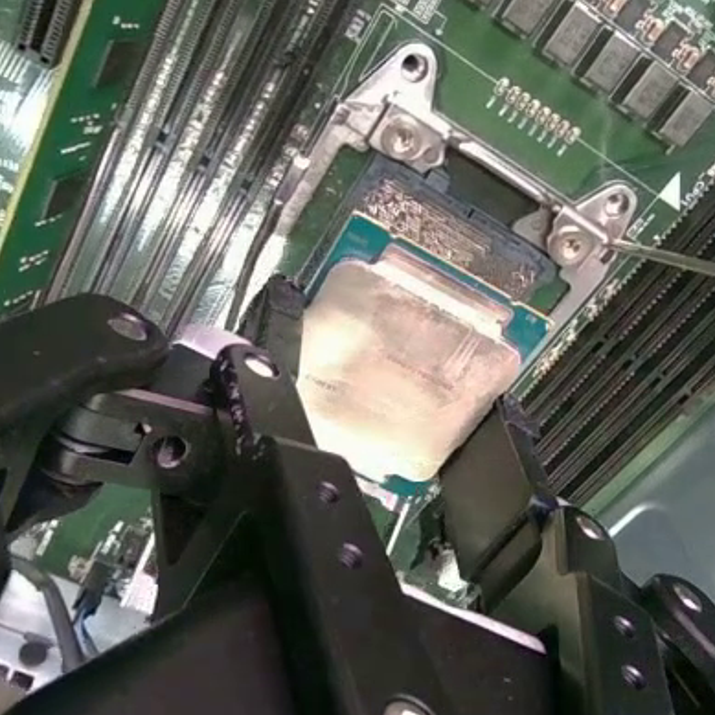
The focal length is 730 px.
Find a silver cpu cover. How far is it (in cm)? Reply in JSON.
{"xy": [408, 359], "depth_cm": 14.1}
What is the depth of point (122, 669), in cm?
6.2
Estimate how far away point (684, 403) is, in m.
0.195
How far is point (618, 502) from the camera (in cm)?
21.5
